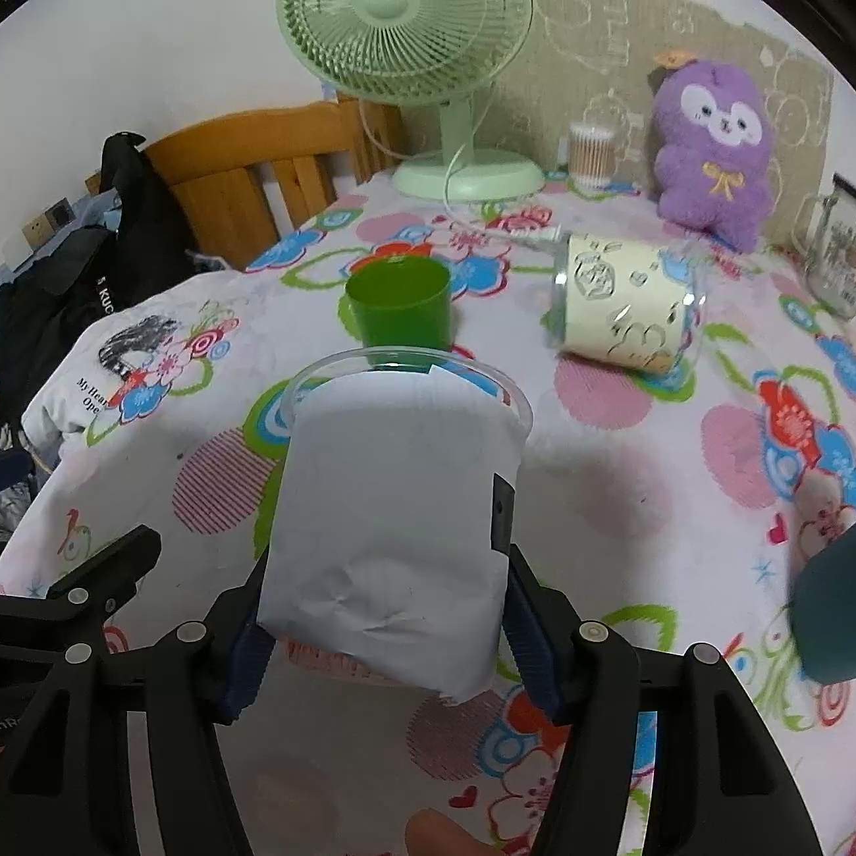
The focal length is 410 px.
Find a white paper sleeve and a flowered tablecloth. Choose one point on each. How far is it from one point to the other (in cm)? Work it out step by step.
White paper sleeve: at (395, 521), depth: about 8.3 cm
Flowered tablecloth: at (612, 475), depth: about 15.9 cm
Difference across the image: about 9.6 cm
Depth difference = 15.9 - 8.3 = 7.6 cm
Distance = sqrt(difference across the image^2 + depth difference^2) = sqrt(9.6^2 + 7.6^2) = 12.2 cm
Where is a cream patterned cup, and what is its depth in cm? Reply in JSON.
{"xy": [625, 303], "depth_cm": 14.9}
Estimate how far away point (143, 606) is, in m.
0.155
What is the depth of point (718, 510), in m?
0.138
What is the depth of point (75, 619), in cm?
8.2
